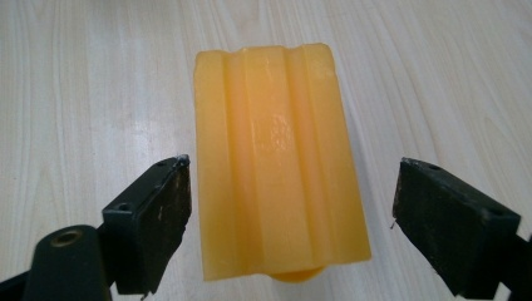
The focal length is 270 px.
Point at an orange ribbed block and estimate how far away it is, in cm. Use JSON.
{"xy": [282, 225], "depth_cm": 11.4}
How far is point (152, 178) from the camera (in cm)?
7.7
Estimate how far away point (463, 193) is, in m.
0.069
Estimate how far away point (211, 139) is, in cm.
12.5
